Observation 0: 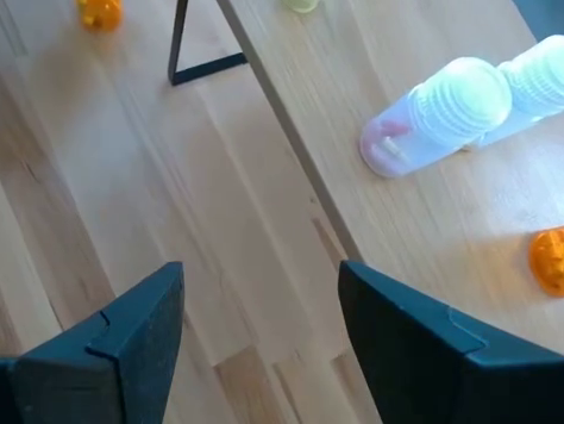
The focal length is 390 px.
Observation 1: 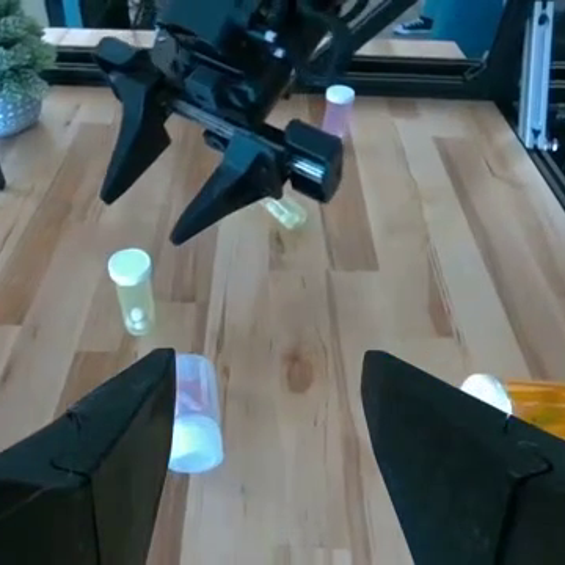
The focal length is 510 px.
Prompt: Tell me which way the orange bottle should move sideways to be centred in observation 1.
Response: left

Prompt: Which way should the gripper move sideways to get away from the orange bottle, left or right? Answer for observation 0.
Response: right

